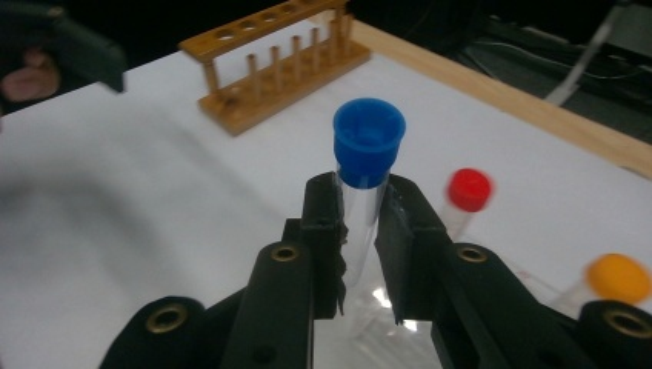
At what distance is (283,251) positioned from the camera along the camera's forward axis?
2.80 inches

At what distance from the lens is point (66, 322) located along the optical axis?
0.236m

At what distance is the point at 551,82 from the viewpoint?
1.563 metres

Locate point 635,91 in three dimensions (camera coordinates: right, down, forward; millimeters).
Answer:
(1402, -418, 1502)

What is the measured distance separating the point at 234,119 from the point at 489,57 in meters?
1.727

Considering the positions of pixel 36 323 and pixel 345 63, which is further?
pixel 345 63

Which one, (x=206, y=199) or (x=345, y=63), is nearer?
(x=206, y=199)

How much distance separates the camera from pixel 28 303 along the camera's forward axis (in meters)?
0.244

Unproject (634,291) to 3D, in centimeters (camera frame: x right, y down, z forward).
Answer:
(12.5, 4.4, 13.5)

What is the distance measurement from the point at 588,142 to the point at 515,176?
0.148 metres

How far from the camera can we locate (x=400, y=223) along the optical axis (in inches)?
3.09

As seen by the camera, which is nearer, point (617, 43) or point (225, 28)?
point (225, 28)

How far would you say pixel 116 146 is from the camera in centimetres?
35.3

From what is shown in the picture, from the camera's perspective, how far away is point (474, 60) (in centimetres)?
167.7

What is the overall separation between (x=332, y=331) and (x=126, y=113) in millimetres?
340

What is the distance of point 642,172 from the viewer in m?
0.370

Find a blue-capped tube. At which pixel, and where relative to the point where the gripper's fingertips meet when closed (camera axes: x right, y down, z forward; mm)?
(368,165), offset (0, -10, -47)

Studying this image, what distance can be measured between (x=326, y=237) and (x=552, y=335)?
43 millimetres
